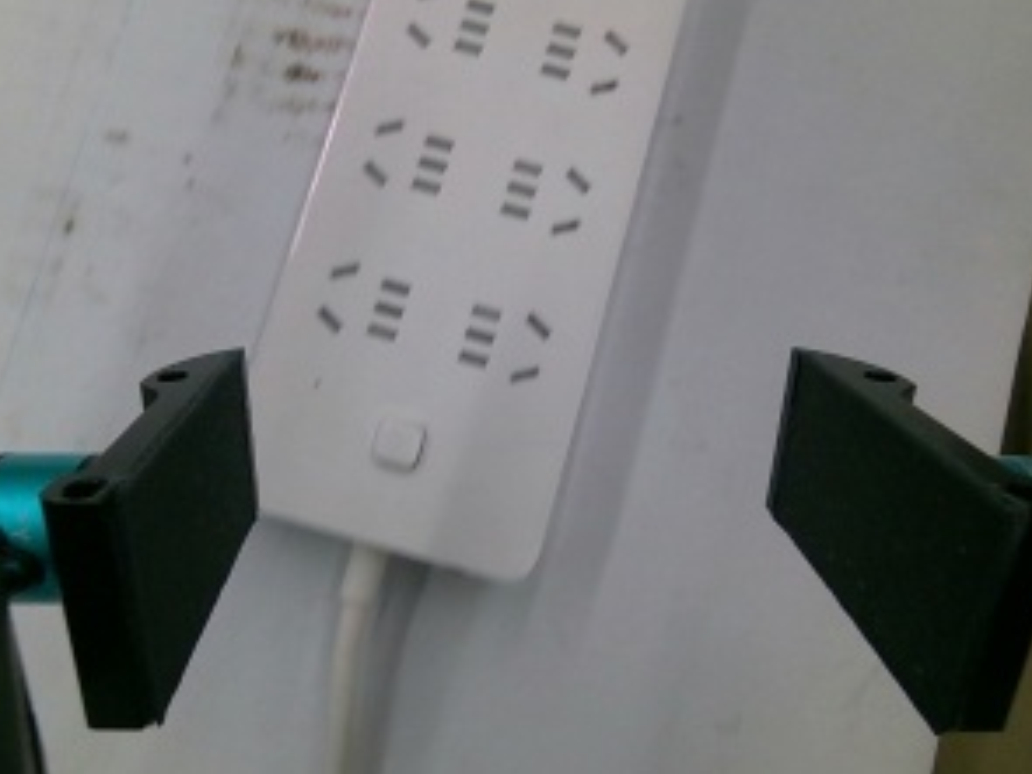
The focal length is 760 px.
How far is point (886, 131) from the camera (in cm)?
24.1
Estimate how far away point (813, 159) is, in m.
0.239
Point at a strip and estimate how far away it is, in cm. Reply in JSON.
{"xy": [477, 232], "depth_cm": 20.6}
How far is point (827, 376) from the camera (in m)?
0.097
